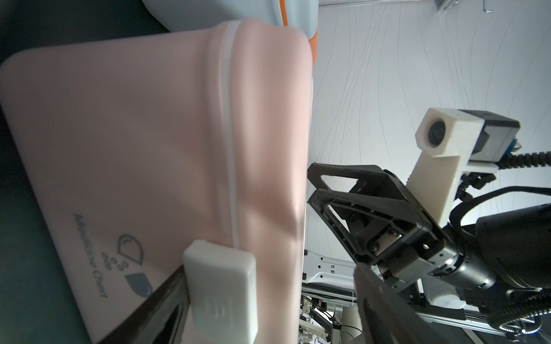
Gripper needs to go left or right to reach the white latch @ <220, 286>? left
distance camera the white latch @ <220, 286> 8.2 centimeters
